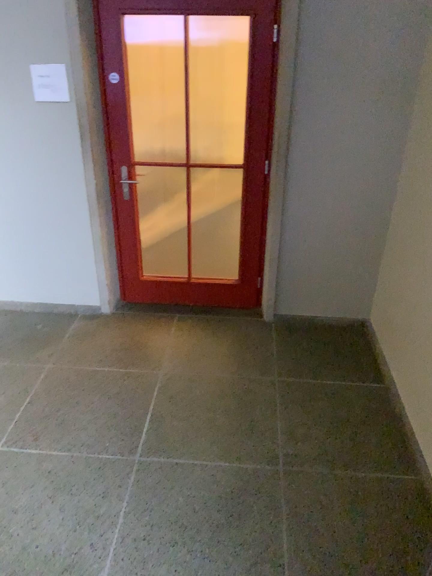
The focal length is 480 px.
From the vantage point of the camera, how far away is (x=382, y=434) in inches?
101

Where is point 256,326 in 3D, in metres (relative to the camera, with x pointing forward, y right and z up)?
(3.47, 0.30, -0.32)

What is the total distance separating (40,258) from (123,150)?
3.27 ft

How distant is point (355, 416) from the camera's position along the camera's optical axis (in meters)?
2.68

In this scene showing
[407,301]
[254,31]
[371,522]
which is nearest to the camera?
[371,522]

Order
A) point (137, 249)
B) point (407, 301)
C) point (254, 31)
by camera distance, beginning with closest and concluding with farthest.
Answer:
point (407, 301)
point (254, 31)
point (137, 249)

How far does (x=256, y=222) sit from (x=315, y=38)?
47.5 inches

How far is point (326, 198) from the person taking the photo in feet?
10.1

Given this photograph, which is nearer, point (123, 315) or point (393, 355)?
point (393, 355)

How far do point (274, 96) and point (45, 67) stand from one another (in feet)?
4.50

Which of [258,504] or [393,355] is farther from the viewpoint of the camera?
[393,355]

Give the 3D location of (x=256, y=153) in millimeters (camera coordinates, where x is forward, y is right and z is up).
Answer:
(3135, 272, 846)

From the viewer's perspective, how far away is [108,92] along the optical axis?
3008mm

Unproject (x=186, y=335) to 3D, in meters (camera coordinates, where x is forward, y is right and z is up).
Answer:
(3.38, -0.20, -0.38)

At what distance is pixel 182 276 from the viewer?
11.9 feet

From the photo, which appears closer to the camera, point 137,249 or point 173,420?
point 173,420

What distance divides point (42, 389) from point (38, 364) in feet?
0.83

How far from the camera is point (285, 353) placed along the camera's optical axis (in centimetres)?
320

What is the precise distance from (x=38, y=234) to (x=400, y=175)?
245cm

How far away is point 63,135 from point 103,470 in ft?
6.59

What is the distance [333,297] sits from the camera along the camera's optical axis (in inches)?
134

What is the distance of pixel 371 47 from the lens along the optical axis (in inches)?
104

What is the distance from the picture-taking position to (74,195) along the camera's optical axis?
319 centimetres
